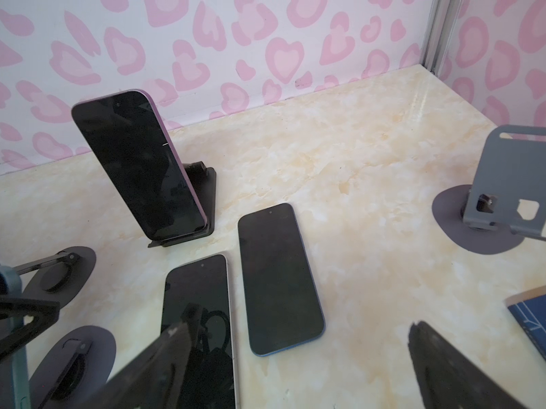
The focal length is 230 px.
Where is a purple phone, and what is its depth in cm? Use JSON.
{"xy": [118, 121], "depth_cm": 21.1}
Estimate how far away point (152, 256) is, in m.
0.286
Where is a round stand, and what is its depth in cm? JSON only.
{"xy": [482, 242], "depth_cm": 23.7}
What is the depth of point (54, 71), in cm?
38.1
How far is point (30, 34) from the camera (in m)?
0.345
